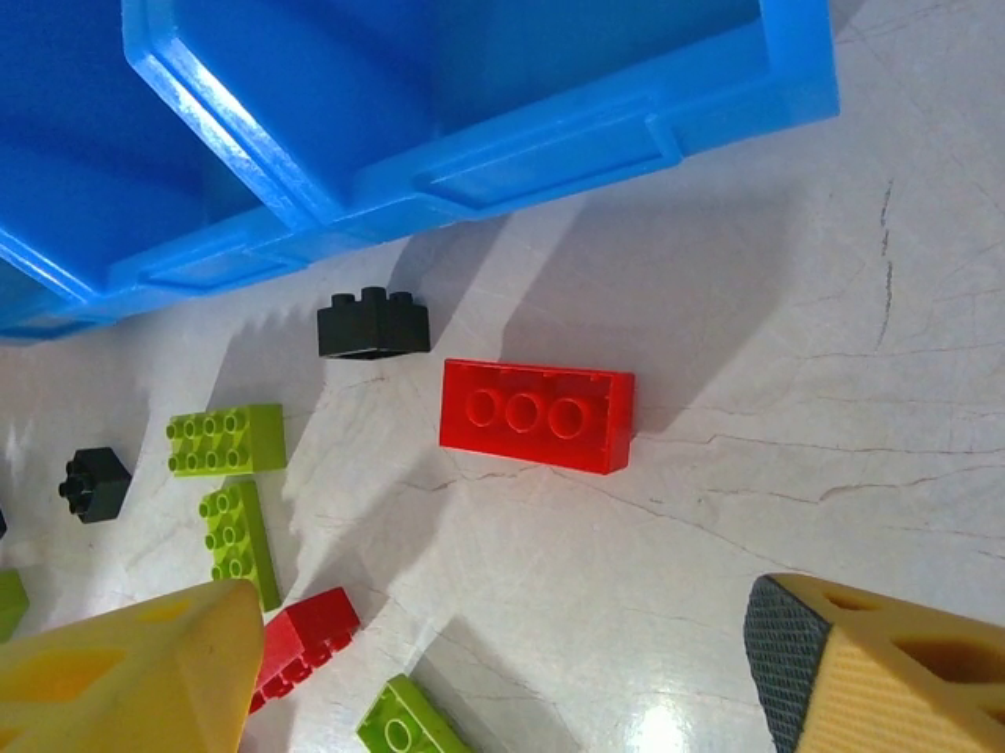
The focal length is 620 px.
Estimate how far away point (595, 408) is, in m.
0.192
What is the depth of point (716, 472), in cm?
19.2
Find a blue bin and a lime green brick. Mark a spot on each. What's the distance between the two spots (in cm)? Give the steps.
Blue bin: pixel (361, 124), depth: about 21.2 cm
Lime green brick: pixel (236, 440), depth: about 28.7 cm
Difference in the image plane: about 13.8 cm
Depth difference = 28.7 - 21.2 = 7.5 cm
Total distance = sqrt(difference in the image plane^2 + depth difference^2) = sqrt(13.8^2 + 7.5^2) = 15.7 cm
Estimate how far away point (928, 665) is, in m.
0.072
